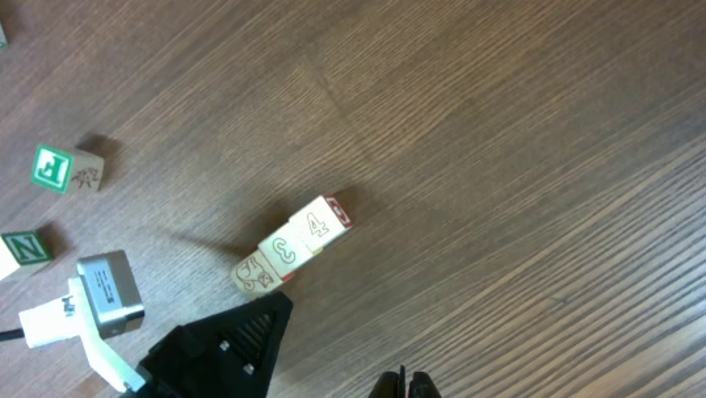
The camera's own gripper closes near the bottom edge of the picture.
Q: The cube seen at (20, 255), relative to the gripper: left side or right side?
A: Left
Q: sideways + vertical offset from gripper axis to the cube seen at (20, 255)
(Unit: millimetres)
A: Left by 301 mm, then down by 79 mm
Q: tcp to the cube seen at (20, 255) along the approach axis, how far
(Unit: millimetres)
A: Approximately 218 mm
